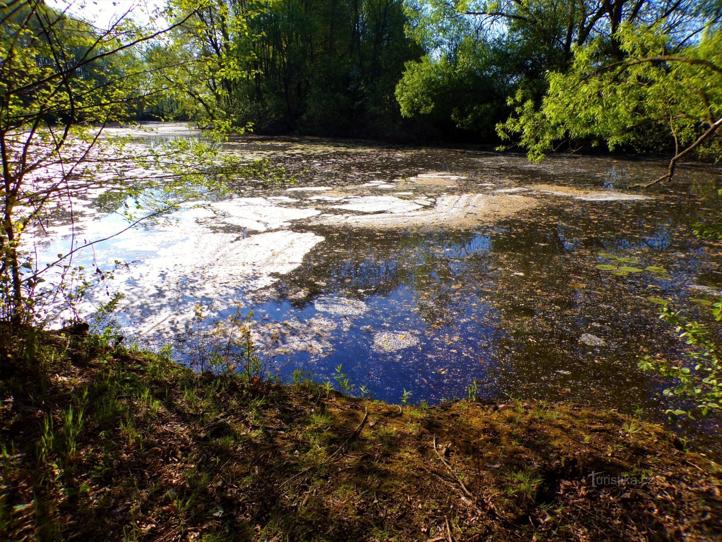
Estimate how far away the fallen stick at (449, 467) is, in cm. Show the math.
Endpoints: (433, 436), (470, 497)
True size ≈ 33.0 cm
Size in pixels = sqrt((470 - 433)^2 + (497 - 436)^2) = 71 px
Focal length ≈ 410 px
Depth = focal length * true size / size in pixels = 410 * 33.0 / 71 = 190.6 cm
